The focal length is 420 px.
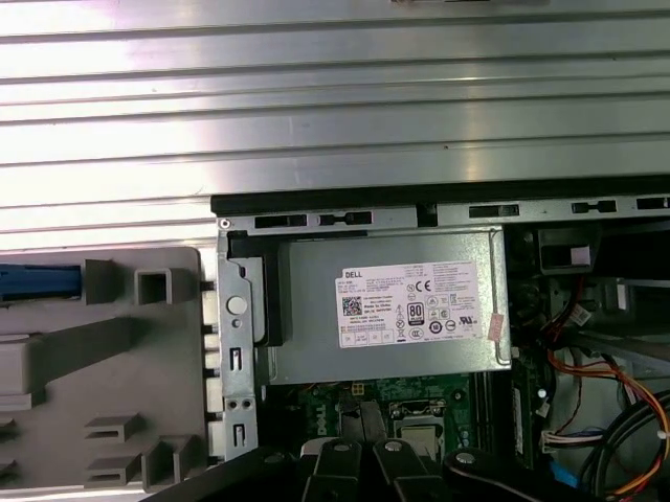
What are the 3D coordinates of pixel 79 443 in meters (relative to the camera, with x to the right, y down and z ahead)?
(-0.228, 0.167, 0.364)

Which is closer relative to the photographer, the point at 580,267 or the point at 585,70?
the point at 580,267

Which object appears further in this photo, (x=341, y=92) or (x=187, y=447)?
(x=341, y=92)

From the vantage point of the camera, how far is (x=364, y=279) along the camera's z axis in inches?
8.77

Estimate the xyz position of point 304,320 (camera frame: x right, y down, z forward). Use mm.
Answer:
(-17, 34, 221)

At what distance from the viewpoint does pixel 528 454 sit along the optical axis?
33.1cm

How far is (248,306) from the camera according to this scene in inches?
8.13

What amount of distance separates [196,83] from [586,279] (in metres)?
0.382

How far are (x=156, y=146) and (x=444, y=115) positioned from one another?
0.271 m

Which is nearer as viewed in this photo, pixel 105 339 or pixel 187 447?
pixel 105 339

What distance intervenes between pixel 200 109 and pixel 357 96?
5.80 inches

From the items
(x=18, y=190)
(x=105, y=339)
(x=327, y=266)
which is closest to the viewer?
(x=327, y=266)

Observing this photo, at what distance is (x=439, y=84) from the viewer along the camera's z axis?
0.390 meters

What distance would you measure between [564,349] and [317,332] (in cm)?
26.2

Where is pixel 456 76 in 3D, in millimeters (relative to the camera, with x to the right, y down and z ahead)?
(116, -171, 391)

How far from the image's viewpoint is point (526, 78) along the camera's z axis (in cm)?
39.2

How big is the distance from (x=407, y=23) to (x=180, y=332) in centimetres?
35.8

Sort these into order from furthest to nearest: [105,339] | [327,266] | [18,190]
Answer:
[18,190] → [105,339] → [327,266]

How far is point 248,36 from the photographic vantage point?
387mm

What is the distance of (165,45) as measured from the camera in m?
0.385

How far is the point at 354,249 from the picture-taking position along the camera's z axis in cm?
22.3

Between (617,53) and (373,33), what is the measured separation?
0.237 meters

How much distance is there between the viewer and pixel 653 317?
0.371 m
